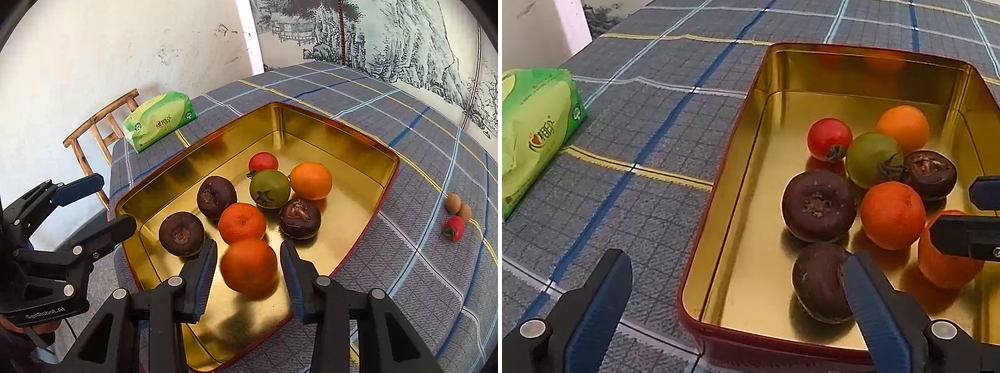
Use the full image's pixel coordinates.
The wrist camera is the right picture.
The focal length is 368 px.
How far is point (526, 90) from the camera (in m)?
0.262
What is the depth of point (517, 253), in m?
0.214
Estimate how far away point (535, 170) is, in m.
0.257
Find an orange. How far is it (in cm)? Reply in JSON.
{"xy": [943, 261], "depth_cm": 15.5}
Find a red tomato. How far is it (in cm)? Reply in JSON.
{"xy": [829, 138], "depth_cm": 23.5}
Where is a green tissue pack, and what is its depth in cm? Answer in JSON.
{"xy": [508, 142], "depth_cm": 23.6}
